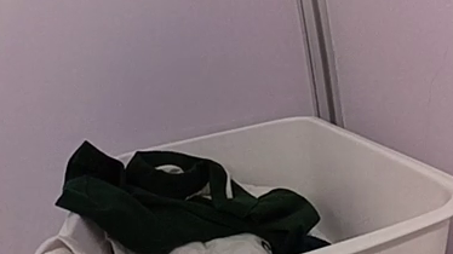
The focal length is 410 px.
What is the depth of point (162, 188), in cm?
42.6
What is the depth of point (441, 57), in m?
0.294
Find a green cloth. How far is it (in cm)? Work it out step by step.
Location: (150, 209)
Endpoints: (64, 185), (305, 233)
Span in the image = √((305 - 64)² + (233 - 185)²) = 246 px
Actual span ≈ 23.4 cm
Depth = focal length · actual span / span in the image = 410 · 23.4 / 246 = 39.0 cm
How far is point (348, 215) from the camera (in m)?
0.417
